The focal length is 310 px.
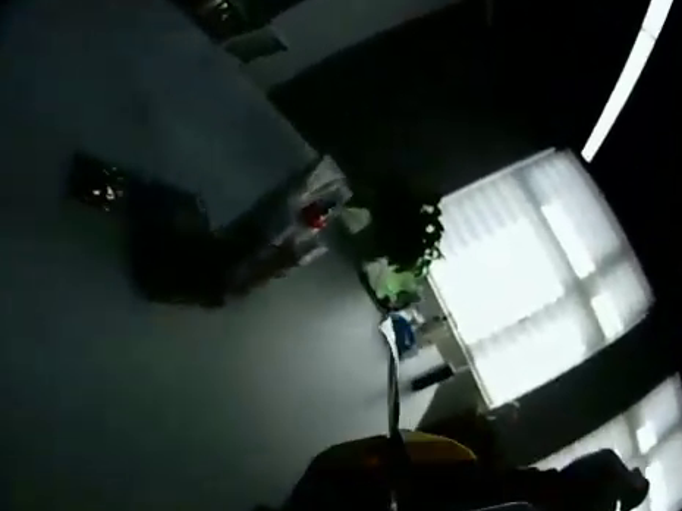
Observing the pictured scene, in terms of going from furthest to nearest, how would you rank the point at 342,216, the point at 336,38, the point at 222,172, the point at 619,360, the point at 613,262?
1. the point at 336,38
2. the point at 613,262
3. the point at 619,360
4. the point at 342,216
5. the point at 222,172

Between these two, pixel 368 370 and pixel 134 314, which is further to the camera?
pixel 368 370

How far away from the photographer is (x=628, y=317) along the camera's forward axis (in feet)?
5.814

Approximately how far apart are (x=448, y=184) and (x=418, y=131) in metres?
0.635

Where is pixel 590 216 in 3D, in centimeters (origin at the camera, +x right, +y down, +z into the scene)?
(216.7, -41.9, 209.4)

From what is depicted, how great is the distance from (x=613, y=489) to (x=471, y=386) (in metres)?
2.256

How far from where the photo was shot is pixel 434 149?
268.1cm

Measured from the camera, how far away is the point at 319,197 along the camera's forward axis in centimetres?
36.2

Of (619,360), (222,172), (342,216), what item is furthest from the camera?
(619,360)

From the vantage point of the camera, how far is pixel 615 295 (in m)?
1.869

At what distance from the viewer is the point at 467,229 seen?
2.482 meters

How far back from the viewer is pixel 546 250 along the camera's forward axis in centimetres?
220.0

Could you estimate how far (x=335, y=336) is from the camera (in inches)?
22.58

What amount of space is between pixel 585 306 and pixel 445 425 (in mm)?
1552

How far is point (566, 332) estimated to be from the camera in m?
1.984

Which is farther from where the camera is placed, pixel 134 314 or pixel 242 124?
pixel 242 124

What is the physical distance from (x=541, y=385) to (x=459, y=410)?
72.6 centimetres

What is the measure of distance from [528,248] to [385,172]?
1453 millimetres

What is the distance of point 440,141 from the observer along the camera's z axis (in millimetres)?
2677

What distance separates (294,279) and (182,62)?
1.703ft

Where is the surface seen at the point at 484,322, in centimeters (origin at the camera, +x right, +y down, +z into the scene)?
(114.5, 52.5, 226.2)

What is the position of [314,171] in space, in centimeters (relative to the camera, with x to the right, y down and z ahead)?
(-3.0, -8.9, 32.2)

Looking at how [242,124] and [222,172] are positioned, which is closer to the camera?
[222,172]
